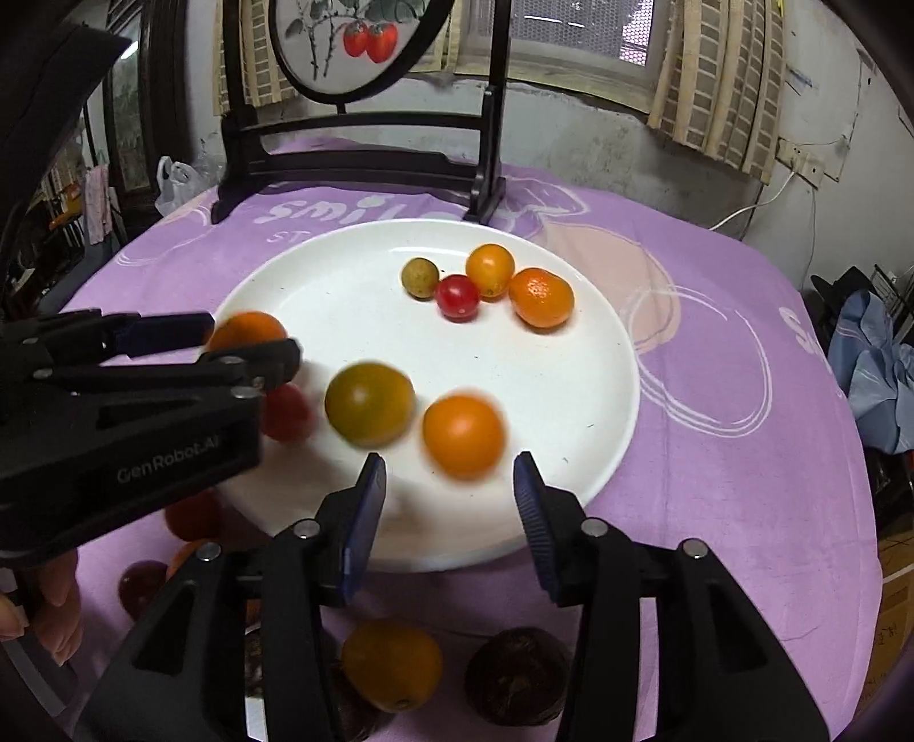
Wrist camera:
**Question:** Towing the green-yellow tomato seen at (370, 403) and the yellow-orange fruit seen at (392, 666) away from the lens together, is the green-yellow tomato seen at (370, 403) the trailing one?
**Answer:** No.

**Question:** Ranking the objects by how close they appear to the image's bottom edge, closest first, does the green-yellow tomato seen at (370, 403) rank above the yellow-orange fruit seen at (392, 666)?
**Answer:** No.

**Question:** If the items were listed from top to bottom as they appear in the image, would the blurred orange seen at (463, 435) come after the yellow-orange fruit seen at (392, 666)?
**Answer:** No.

